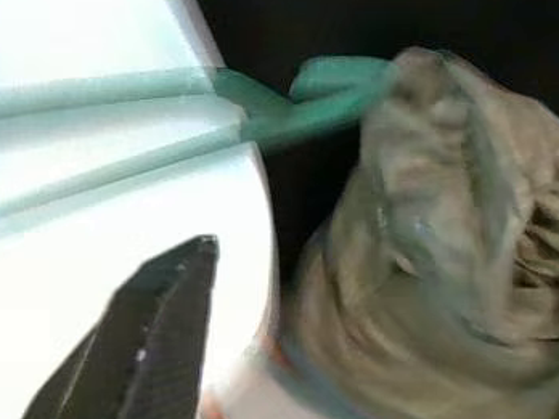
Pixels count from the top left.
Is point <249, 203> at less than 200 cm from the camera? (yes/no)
Yes
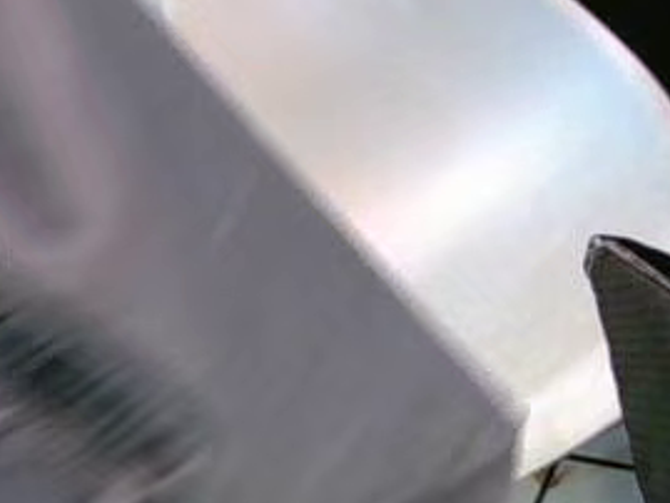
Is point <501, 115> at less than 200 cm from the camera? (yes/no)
Yes
